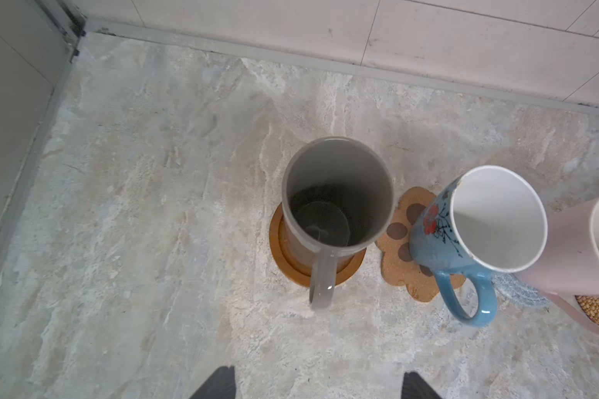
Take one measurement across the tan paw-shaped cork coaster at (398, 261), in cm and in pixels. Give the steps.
True size ≈ 11.1 cm
Edges: (404, 193), (408, 292)
Size in the image = √((408 - 404)² + (292 - 193)²) = 99 px
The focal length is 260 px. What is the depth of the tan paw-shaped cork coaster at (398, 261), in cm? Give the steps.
Depth = focal length × true size / size in the image = 260 × 11.1 / 99 = 29.2 cm
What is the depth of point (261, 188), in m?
0.303
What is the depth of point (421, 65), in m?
0.379
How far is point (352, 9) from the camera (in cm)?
31.6
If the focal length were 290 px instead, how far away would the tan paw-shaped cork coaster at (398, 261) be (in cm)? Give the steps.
Depth = focal length × true size / size in the image = 290 × 11.1 / 99 = 32.5 cm
